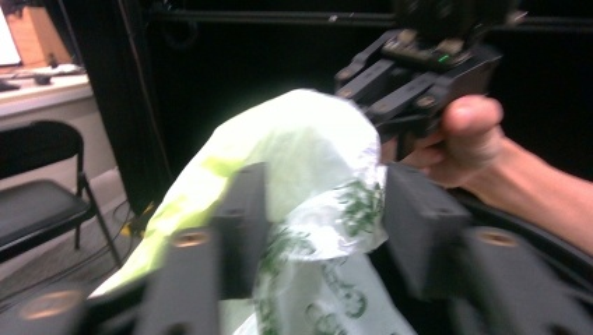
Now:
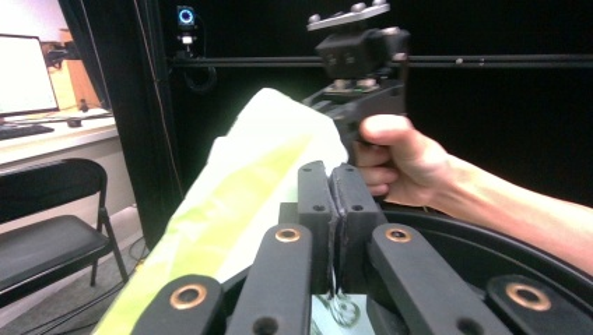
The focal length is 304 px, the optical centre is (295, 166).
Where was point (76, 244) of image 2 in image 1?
[55, 210]
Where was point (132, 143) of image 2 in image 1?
[108, 103]
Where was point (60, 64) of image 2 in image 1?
[21, 12]
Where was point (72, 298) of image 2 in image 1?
[56, 261]
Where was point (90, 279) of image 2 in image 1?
[74, 243]
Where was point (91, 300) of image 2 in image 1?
[77, 263]
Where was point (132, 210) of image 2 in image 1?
[113, 173]
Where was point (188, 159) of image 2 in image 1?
[170, 121]
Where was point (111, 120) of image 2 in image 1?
[83, 78]
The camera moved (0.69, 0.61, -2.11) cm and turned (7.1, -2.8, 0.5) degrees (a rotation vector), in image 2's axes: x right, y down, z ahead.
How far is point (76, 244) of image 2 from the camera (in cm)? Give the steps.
Same point in image 1: (55, 210)
Lens distortion: small
Corrected for the turn = (55, 210) rotated by (-7.1, 2.8, -0.5) degrees = (73, 249)
Shift in y = 249 − 244 = 5 px, too small to triangulate
Depth by eye ≈ 106.9 cm
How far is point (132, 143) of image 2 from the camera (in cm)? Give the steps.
Same point in image 1: (108, 103)
Lens distortion: small
Corrected for the turn = (108, 103) rotated by (-7.1, 2.8, -0.5) degrees = (130, 144)
Shift in x = 130 − 132 = -2 px, too small to triangulate
Depth by eye ≈ 129.4 cm
